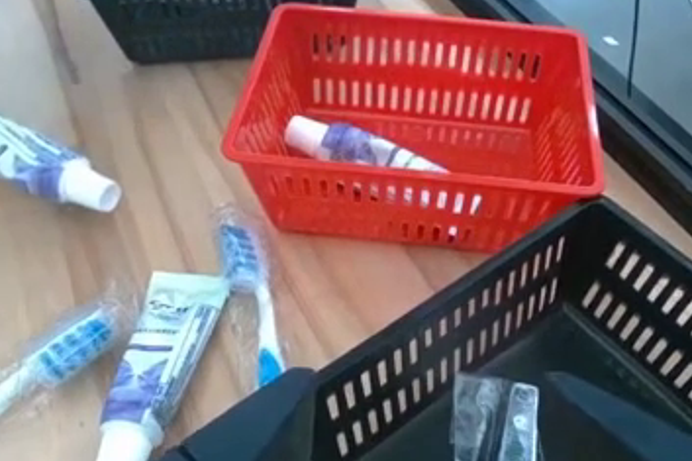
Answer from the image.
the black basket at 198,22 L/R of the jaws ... left
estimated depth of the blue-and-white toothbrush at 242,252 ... 280 millimetres
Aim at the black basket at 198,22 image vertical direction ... up
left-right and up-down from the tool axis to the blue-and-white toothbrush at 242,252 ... left: 71 millimetres; down: 30 millimetres
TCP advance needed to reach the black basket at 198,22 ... 286 millimetres
